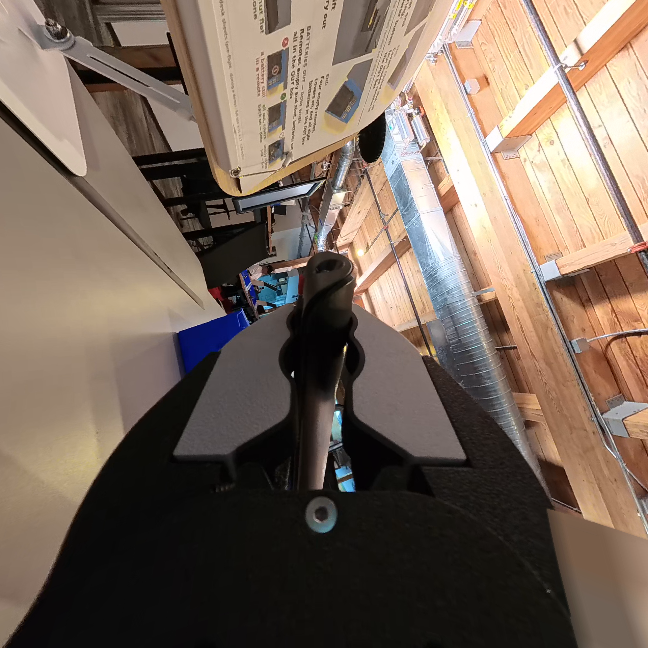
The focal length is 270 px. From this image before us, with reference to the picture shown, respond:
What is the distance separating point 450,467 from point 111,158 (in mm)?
474

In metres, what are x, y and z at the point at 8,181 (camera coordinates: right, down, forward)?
(-0.195, -0.088, 0.169)

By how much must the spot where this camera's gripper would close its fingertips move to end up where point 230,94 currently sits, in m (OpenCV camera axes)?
(-0.073, -0.174, 0.071)

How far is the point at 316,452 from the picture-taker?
0.442 feet

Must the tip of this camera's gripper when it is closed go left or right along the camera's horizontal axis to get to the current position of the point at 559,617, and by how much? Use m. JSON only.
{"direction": "right", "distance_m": 0.035}

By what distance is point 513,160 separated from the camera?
2486 mm

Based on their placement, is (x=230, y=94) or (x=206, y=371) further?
(x=230, y=94)

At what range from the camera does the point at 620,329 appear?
212.7 centimetres

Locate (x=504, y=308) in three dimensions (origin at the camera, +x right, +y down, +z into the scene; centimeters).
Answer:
(160.3, -13.4, 242.0)

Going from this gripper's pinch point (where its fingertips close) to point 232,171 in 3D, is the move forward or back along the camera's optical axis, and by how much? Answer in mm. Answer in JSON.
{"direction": "forward", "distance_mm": 124}

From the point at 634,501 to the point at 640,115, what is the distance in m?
2.695

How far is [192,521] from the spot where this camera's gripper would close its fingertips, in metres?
0.108

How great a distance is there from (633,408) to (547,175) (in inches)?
78.17

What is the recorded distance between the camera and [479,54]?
2.600 meters

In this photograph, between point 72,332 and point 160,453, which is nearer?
point 160,453

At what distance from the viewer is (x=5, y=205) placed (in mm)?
162

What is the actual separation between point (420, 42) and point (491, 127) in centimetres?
302.7

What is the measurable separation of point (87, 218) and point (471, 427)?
33.2cm

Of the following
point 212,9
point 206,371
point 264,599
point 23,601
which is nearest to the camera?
point 264,599

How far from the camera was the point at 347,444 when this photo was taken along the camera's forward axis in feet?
0.254

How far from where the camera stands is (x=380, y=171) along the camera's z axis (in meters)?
4.338

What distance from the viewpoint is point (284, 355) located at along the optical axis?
0.311 ft

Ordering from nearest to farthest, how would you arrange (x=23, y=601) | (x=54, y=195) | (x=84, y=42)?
(x=23, y=601)
(x=54, y=195)
(x=84, y=42)

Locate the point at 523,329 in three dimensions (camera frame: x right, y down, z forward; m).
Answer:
(1.690, 0.050, 2.298)

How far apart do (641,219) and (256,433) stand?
291.7 centimetres

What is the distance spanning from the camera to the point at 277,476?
104 millimetres

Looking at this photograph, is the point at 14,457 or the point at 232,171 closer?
the point at 14,457
